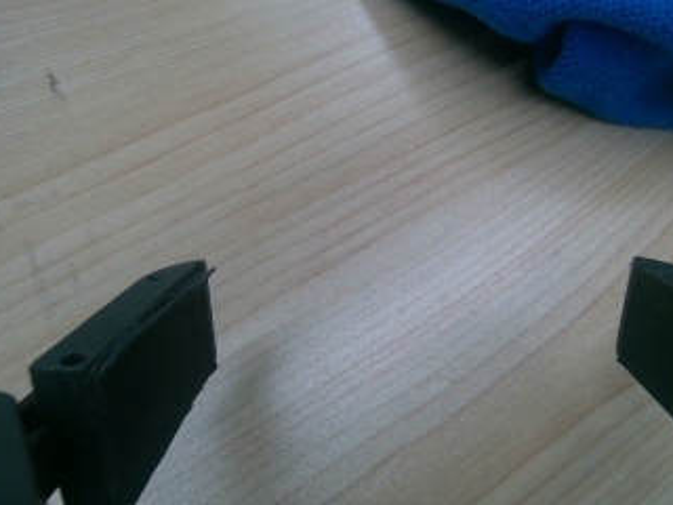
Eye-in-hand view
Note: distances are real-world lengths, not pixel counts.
Operator: Report the point-to-point distance between point (476, 182) and point (533, 442). Round it. Write numbers in words.
Robot: Seven centimetres
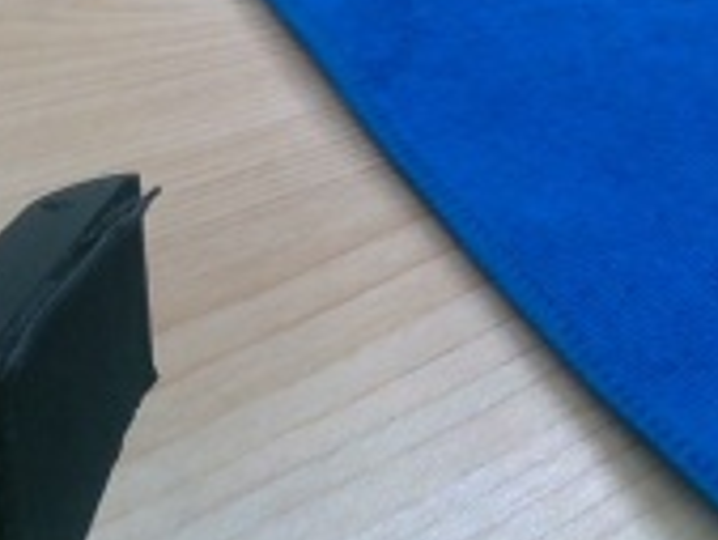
Operator: Report the point-to-point distance between point (282, 287) and point (669, 235). Round it. Write numbers in words.
Robot: Nine centimetres
